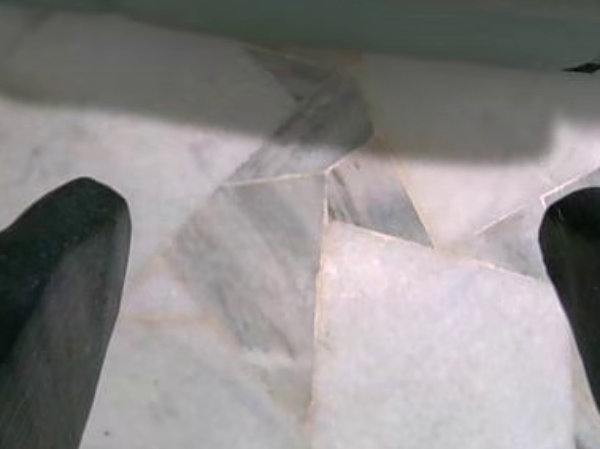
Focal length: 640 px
Where in the image can you see the floor?
445,427
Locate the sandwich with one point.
can't see any sandwich
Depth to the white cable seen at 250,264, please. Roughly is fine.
white cable not visible
